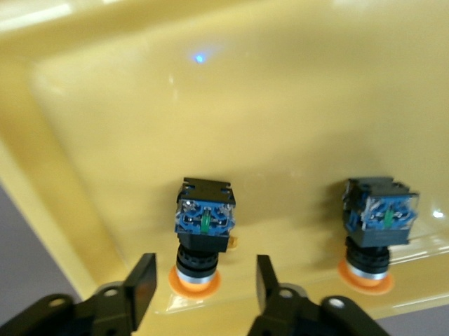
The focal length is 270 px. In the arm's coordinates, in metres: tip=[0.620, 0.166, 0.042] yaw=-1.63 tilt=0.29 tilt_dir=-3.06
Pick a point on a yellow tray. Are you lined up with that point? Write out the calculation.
Yellow tray: at (284, 98)
Spot straight below the gripper: (208, 253)
Offset right in the image ≈ 0.050 m
Offset up in the image ≈ 0.093 m
Image right, in the arm's axes = (cos(yaw), sin(yaw)) = (cos(-1.63), sin(-1.63)) = (-0.059, -0.998)
Image up, in the arm's axes = (-sin(yaw), cos(yaw)) = (0.998, -0.059)
Move = offset right * image right + offset up * image up = 0.050 * (-0.059, -0.998) + 0.093 * (0.998, -0.059) = (0.090, -0.055) m
Target = tip + move = (0.620, 0.166) + (0.090, -0.055) = (0.710, 0.111) m
Length of the move = sqrt(0.090^2 + (-0.055)^2) = 0.105 m
Lined up (within 0.02 m)? 0.105 >= 0.02, so no
